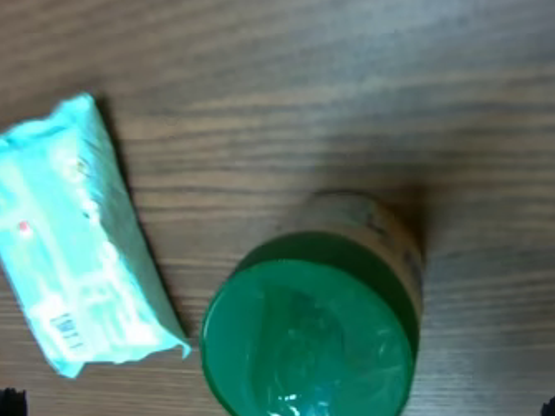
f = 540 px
[request] Could you tell me how long the teal plastic tissue pack is in the real world? Tell me briefly.
[reply] Physically, the teal plastic tissue pack is about 4.8 in in length.
[request] depth of the teal plastic tissue pack
Tell me briefly.
[reply] In camera coordinates, the teal plastic tissue pack has a depth of 9.2 in.
[request] The green-lidded jar — depth? Tell me briefly.
[reply] From where the picture was taken, the green-lidded jar is about 6.1 in away.
